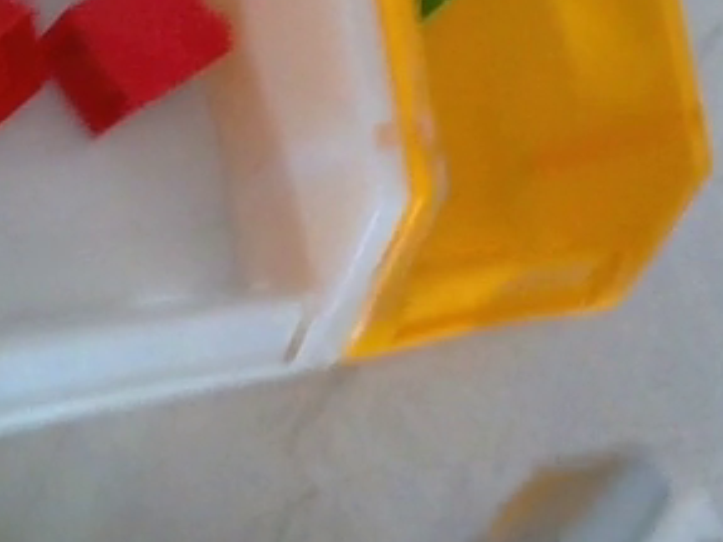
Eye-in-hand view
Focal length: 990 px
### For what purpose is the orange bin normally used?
Holding or storing items

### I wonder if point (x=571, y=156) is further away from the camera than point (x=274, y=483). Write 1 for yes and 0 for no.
1

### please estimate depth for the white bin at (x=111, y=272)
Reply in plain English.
By my estimate, the white bin at (x=111, y=272) is 11.1 inches from the camera.

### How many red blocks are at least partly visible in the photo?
Two

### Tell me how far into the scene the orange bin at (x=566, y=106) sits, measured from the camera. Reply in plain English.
By my estimate, the orange bin at (x=566, y=106) is 13.8 inches from the camera.

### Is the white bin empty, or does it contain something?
It contains something

